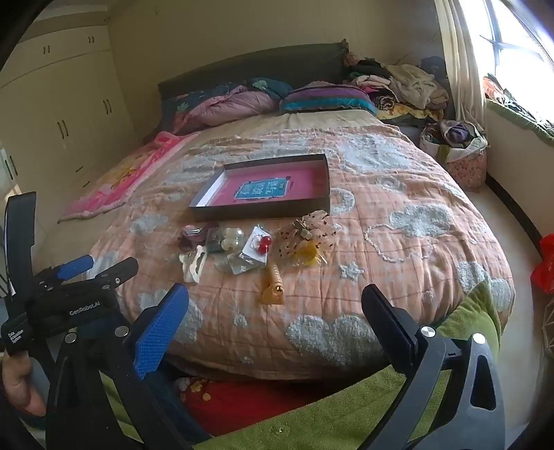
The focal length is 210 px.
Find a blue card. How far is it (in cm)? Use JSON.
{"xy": [270, 188], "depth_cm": 50.2}
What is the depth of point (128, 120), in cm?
220.4
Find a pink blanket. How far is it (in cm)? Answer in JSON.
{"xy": [112, 191], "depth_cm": 76.9}
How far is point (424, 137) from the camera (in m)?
1.210
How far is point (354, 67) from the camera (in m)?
1.425
